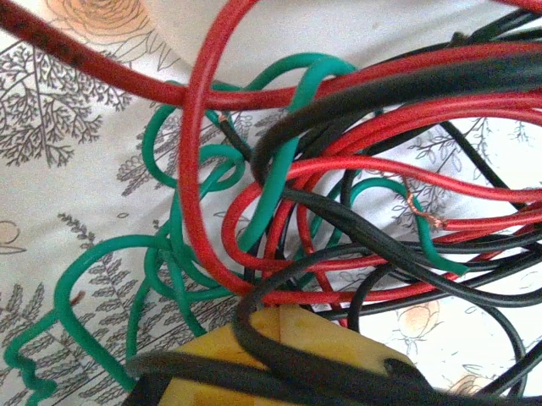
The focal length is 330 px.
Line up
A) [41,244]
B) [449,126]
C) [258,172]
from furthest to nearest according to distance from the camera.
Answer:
[449,126]
[41,244]
[258,172]

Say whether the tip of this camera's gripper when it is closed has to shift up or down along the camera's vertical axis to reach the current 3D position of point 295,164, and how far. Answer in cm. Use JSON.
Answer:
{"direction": "up", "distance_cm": 4.3}

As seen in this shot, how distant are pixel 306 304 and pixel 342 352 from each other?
0.085 ft

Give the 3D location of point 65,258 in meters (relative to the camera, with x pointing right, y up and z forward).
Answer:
(-0.063, -0.017, 0.099)

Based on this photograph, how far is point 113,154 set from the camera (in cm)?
10.8

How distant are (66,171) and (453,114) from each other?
0.112 meters

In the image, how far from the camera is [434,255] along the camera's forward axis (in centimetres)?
9.5

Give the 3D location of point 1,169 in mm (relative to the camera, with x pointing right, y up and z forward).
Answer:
(-84, 11, 101)

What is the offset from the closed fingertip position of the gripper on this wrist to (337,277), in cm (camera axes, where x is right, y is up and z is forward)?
(2.0, 0.9, 1.8)

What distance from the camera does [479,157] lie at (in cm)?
12.3

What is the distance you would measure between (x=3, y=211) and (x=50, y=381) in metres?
0.052

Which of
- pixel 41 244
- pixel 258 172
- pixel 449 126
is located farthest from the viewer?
pixel 449 126

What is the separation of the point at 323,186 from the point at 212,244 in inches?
1.64

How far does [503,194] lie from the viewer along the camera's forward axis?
92mm

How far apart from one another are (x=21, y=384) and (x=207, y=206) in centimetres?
7.2

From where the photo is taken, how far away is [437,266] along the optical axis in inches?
3.75

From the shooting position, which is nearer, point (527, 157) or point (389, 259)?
point (389, 259)

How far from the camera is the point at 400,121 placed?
78 millimetres

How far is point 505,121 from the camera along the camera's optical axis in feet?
0.453

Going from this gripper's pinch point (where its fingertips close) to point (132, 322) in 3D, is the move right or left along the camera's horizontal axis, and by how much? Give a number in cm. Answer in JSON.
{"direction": "left", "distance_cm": 4.4}

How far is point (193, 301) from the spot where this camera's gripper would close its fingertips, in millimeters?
28

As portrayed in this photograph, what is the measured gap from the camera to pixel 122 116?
110mm

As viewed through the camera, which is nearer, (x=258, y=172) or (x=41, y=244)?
(x=258, y=172)

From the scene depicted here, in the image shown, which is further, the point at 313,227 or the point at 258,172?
the point at 313,227

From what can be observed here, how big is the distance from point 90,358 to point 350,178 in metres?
0.093

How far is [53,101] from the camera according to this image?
4.23 inches

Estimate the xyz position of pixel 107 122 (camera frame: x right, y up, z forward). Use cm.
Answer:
(-5.5, 2.7, 10.9)
